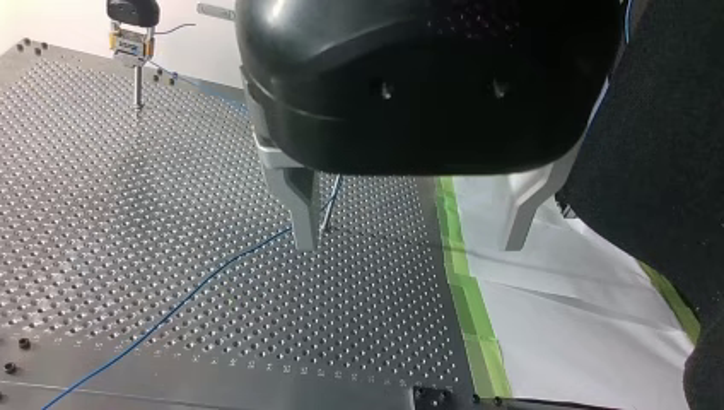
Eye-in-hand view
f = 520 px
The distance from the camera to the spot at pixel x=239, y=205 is 78.7 centimetres.
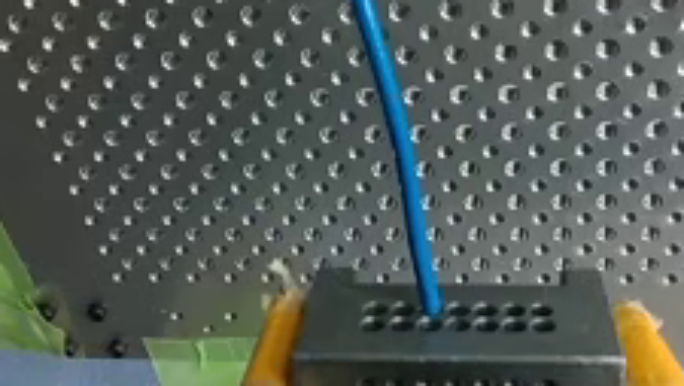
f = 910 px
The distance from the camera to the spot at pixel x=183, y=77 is 39.9 centimetres.
